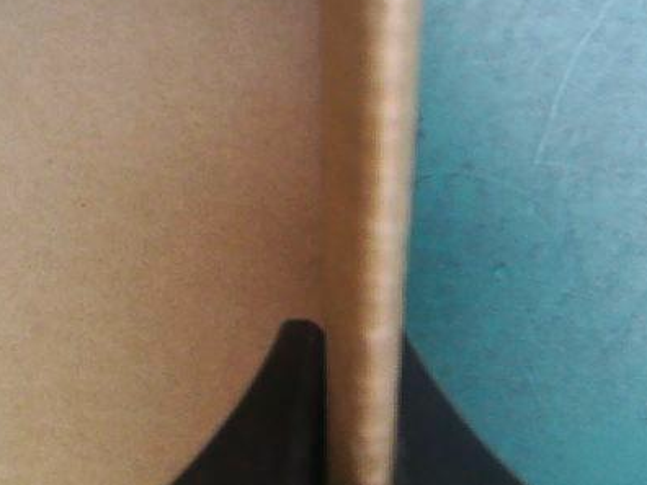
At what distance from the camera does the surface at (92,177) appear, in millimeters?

About 180 millimeters.

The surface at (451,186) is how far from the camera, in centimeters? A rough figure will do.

About 18 centimeters.

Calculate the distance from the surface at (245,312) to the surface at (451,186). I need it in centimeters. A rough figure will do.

About 6 centimeters.

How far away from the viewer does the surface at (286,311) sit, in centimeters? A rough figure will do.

About 19 centimeters.

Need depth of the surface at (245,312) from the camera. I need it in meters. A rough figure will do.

About 0.19 meters.

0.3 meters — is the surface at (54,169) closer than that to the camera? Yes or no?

Yes.

